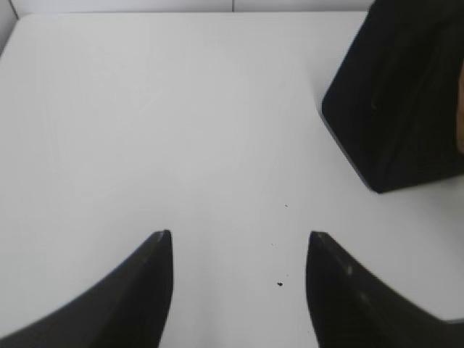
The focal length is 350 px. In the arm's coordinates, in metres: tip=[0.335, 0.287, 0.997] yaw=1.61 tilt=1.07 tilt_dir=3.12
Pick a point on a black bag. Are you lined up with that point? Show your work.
Black bag: at (396, 101)
Where the gripper would land if lowered vertically: below the image
Error right in the image: about 0.174 m
Error up in the image: about 0.233 m
Image right, in the arm's axes = (cos(yaw), sin(yaw)) = (cos(1.61), sin(1.61)) = (-0.039, 0.999)
Image up, in the arm's axes = (-sin(yaw), cos(yaw)) = (-0.999, -0.039)
Move = error right * image right + error up * image up = 0.174 * (-0.039, 0.999) + 0.233 * (-0.999, -0.039) = (-0.240, 0.165) m
Target = tip + move = (0.335, 0.287) + (-0.240, 0.165) = (0.095, 0.452) m
Length of the move = sqrt((-0.240)^2 + 0.165^2) = 0.291 m
Lined up (within 0.02 m)? 0.291 >= 0.02, so no
